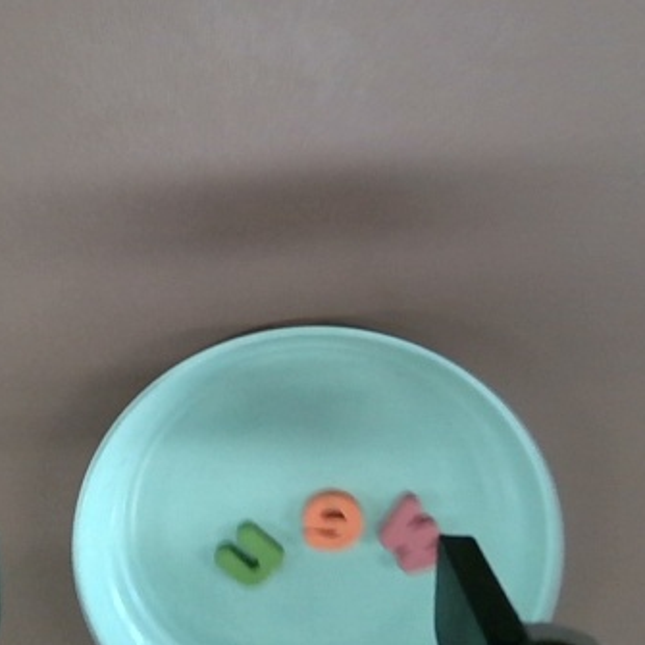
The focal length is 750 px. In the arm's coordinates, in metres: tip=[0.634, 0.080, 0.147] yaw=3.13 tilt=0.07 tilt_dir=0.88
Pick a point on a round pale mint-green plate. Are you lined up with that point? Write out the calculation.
Round pale mint-green plate: at (274, 418)
Spot straight below the gripper: (258, 364)
Gap right in the image ≈ 0.006 m
Gap up in the image ≈ -0.025 m
Image right, in the arm's axes = (cos(yaw), sin(yaw)) = (cos(3.13), sin(3.13)) = (-1.000, 0.012)
Image up, in the arm's axes = (-sin(yaw), cos(yaw)) = (-0.012, -1.000)
Move = gap right * image right + gap up * image up = 0.006 * (-1.000, 0.012) + (-0.025) * (-0.012, -1.000) = (-0.006, 0.025) m
New position = tip + move = (0.634, 0.080) + (-0.006, 0.025) = (0.628, 0.105) m
Length of the move = sqrt((-0.006)^2 + 0.025^2) = 0.026 m
Lined up (within 0.02 m)? 0.026 >= 0.02, so no
